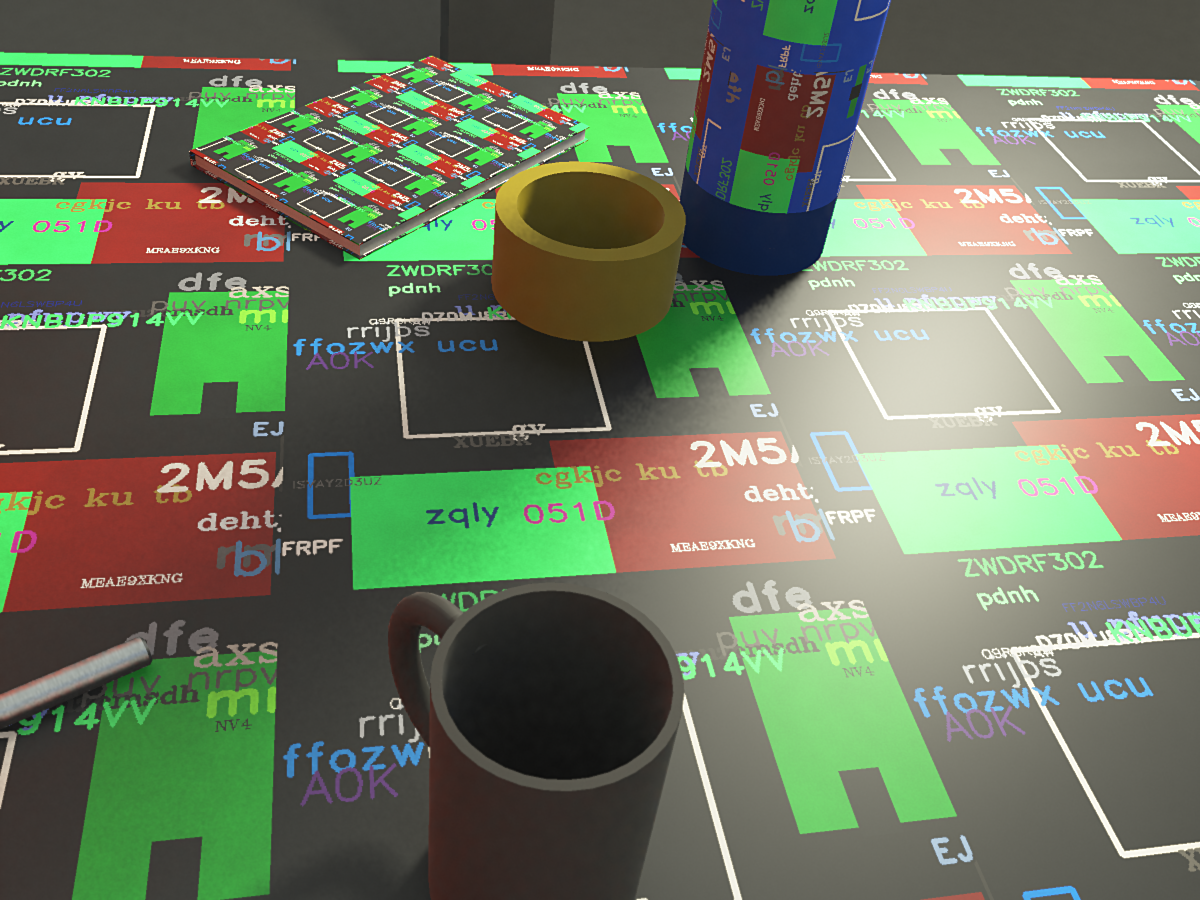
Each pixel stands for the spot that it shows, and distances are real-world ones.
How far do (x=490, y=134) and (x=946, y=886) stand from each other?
51.2cm

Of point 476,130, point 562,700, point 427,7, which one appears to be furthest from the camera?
point 427,7

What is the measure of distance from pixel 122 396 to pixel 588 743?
28.5 centimetres

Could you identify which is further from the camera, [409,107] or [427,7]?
[427,7]

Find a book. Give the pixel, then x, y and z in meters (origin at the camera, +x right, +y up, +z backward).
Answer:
(389, 153), at (-0.125, 0.176, -0.692)

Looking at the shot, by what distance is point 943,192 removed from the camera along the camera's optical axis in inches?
29.46

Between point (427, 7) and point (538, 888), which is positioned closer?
point (538, 888)

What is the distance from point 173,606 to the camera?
1.441 feet

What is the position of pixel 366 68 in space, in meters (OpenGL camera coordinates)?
(-0.160, 0.261, -0.796)

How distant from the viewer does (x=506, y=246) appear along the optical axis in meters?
0.579

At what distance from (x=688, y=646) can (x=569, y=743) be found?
87 millimetres

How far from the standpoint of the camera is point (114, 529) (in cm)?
46.5

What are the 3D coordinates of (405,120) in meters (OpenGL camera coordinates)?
(-0.121, 0.205, -0.725)

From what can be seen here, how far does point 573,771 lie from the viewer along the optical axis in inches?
15.22

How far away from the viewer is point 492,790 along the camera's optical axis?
0.289 m

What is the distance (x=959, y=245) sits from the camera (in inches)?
27.57

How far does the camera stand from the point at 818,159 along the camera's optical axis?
61.0cm

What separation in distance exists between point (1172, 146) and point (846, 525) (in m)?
0.511
